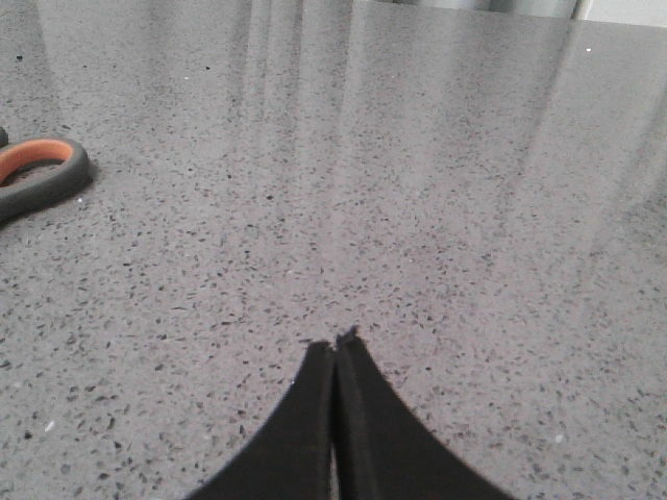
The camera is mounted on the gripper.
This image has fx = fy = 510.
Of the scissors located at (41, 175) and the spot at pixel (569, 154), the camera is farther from the spot at pixel (569, 154).
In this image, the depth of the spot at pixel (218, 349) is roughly 168 mm.
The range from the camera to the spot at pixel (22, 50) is 364 mm.
